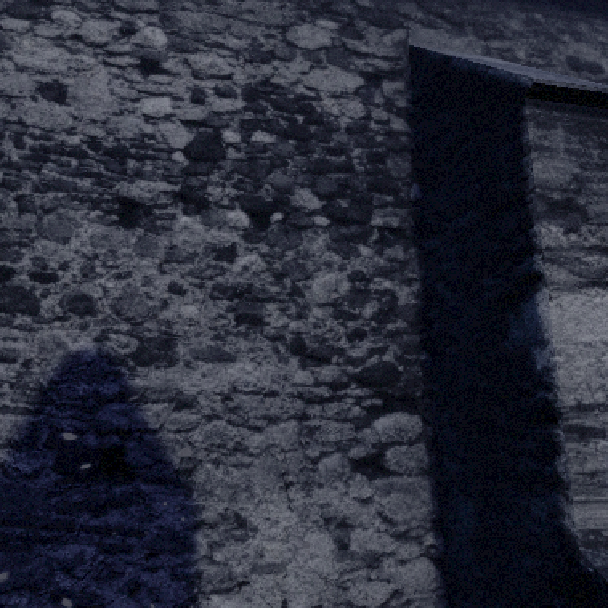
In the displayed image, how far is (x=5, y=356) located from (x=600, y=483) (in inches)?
127

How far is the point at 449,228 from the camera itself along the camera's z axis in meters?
3.68

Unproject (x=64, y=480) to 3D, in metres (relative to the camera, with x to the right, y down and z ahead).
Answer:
(-1.41, 1.03, 2.84)

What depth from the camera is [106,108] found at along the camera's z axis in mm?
3398

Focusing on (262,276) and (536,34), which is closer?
(262,276)

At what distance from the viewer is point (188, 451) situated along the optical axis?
3109 mm

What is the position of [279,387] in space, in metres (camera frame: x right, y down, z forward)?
(-0.18, 0.54, 3.39)

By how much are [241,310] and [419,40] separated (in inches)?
109

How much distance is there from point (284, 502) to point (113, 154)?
8.38ft

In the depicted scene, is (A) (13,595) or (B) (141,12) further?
(B) (141,12)

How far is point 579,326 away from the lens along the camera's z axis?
9.36ft

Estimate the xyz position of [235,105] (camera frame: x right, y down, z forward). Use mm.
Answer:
(-527, -1465, 3722)

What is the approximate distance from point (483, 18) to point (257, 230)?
2.88 metres

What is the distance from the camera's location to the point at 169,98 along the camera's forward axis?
3.56 meters

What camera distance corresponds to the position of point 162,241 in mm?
3333

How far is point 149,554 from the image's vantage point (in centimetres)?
292

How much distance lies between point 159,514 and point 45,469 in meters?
0.72

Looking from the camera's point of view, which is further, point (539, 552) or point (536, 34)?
point (536, 34)

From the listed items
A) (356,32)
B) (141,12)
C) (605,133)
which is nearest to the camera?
(605,133)

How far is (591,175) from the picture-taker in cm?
311

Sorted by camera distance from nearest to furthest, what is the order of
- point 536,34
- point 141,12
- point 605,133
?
point 605,133 → point 141,12 → point 536,34

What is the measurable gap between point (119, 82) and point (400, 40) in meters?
2.31

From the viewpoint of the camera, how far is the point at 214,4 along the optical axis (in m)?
3.85
